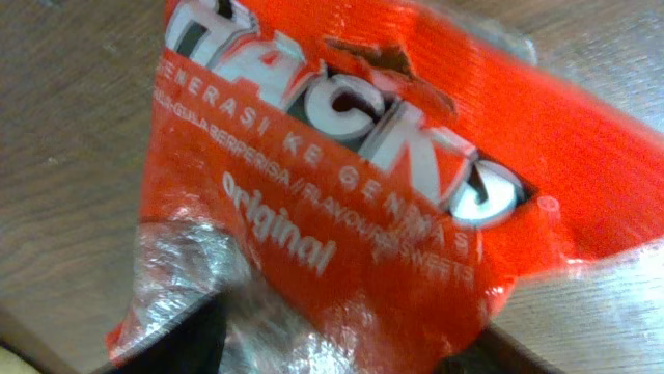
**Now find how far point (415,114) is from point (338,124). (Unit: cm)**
1.7 cm.

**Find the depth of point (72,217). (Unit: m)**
0.138 m.

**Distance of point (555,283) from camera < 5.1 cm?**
No.

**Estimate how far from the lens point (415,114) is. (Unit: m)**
0.074 m.

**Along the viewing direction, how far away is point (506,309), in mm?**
107 mm.

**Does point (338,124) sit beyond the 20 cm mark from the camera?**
No.

